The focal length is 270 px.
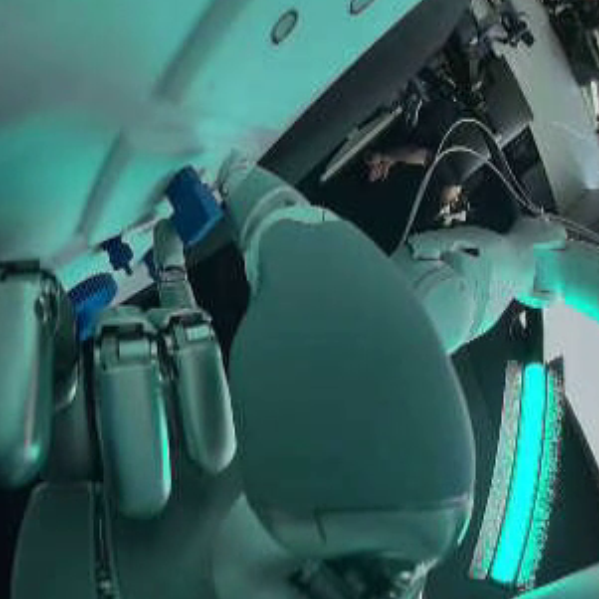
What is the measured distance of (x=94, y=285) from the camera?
0.14m

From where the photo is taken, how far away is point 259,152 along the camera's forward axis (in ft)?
0.65

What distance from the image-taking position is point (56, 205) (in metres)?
0.06

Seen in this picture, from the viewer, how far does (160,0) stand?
3.8 cm

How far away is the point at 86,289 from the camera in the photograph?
0.14m

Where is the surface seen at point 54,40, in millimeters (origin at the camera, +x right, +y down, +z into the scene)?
(-42, -38, 25)

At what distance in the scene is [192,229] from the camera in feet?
0.39

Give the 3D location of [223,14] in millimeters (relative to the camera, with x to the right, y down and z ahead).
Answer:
(-17, -63, 56)

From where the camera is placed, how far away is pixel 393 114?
1290 millimetres

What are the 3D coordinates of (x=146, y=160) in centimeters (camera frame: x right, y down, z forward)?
(-5.9, -4.4, 8.8)

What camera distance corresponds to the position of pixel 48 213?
0.06 m

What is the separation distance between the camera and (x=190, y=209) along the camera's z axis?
0.383 ft
